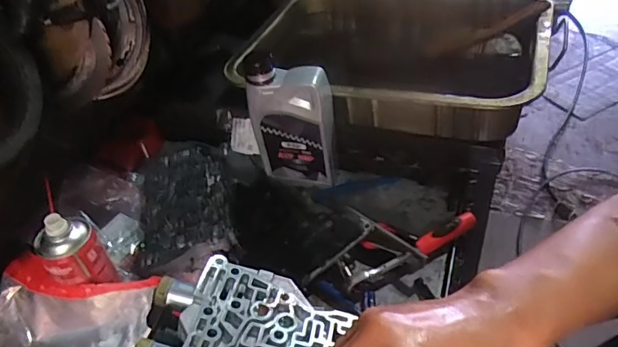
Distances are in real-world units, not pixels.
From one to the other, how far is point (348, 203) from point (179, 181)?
10.95 inches

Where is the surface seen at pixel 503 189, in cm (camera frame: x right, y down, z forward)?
(68.8, 5.7, 172.4)

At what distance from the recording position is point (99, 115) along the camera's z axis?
83.5 cm

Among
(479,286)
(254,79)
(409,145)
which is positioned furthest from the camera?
(409,145)

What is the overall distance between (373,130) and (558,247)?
0.46 metres

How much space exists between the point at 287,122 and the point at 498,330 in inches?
18.51

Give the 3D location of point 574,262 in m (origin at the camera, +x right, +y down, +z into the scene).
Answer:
(0.172, 0.058, 0.316)

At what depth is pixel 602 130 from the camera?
1.86 meters

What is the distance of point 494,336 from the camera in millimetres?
283

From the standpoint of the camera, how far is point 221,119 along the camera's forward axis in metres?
0.86

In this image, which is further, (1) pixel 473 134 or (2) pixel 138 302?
(1) pixel 473 134

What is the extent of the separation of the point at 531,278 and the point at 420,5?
0.74 m

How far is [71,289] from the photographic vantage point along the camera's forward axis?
590mm

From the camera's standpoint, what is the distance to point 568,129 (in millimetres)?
1858

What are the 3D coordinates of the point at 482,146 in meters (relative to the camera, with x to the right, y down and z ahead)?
(0.250, -0.038, 0.705)

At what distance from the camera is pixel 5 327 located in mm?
639

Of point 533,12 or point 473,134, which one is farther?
point 533,12

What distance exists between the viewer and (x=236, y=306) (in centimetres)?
39.0

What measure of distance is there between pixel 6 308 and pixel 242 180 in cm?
37.4

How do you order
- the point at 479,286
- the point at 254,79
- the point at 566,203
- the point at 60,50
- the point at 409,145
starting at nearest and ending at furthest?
1. the point at 479,286
2. the point at 60,50
3. the point at 254,79
4. the point at 409,145
5. the point at 566,203

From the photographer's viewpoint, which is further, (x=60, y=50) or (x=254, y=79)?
(x=254, y=79)

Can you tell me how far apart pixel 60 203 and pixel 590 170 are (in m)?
1.69

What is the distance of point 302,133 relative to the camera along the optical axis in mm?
713
